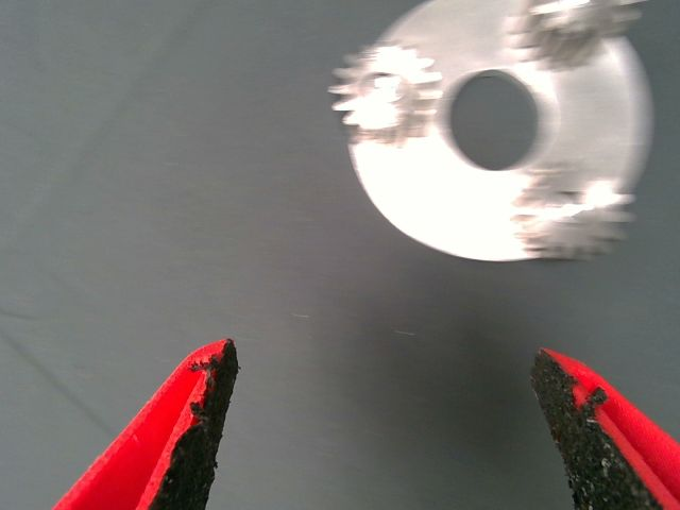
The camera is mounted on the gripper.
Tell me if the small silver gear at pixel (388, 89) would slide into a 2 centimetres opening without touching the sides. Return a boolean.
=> False
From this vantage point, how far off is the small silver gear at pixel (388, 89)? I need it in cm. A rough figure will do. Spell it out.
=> Twenty centimetres
